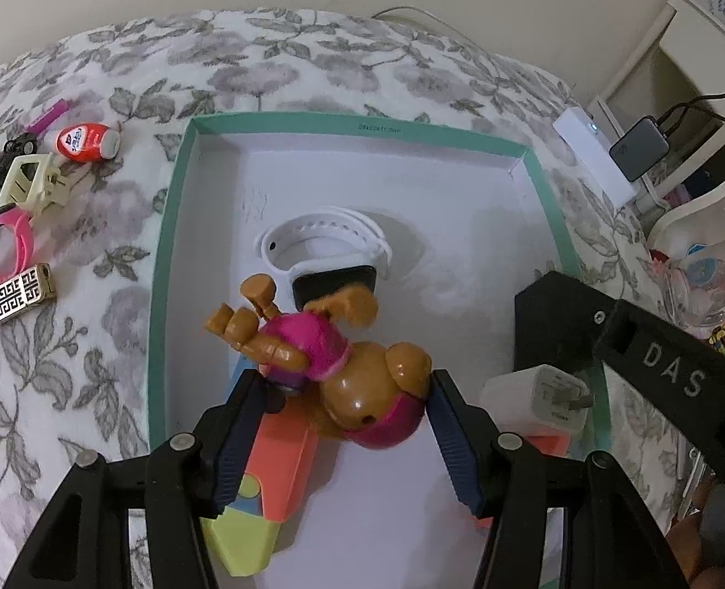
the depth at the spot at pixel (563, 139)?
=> Approx. 11.3 inches
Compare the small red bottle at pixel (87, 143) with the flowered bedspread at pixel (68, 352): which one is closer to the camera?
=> The flowered bedspread
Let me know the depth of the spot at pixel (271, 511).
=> Approx. 4.3 inches
